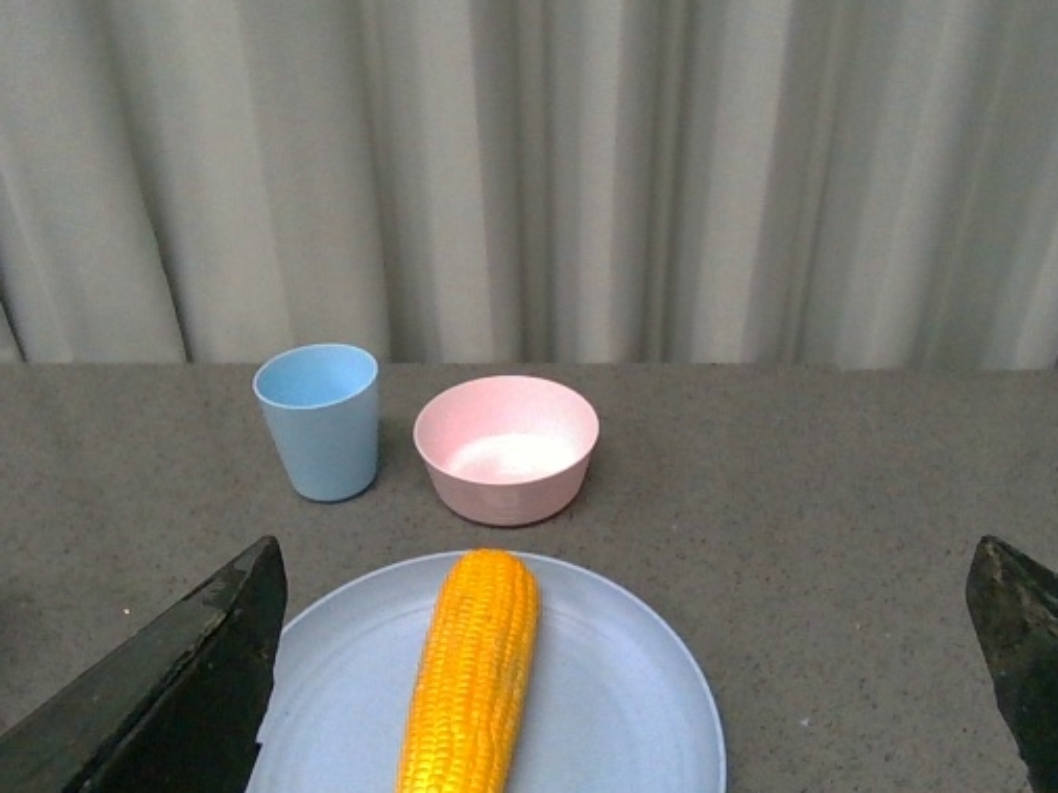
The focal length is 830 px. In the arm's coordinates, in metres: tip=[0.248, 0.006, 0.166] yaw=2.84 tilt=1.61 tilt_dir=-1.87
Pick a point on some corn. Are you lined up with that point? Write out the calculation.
Corn: pixel (470, 698)
Where the gripper would land if it went straight down: below the image
Offset right in the image ~ -0.046 m
Offset up in the image ~ 0.171 m
Image right, in the arm's axes = (cos(yaw), sin(yaw)) = (cos(2.84), sin(2.84)) = (-0.955, 0.297)
Image up, in the arm's axes = (-sin(yaw), cos(yaw)) = (-0.297, -0.955)
Move = offset right * image right + offset up * image up = -0.046 * (-0.955, 0.297) + 0.171 * (-0.297, -0.955) = (-0.007, -0.177) m
New position = tip + move = (0.248, 0.006) + (-0.007, -0.177) = (0.241, -0.171) m
Length of the move = sqrt((-0.007)**2 + (-0.177)**2) = 0.177 m
Lined up (within 0.02 m)? 0.177 >= 0.02, so no
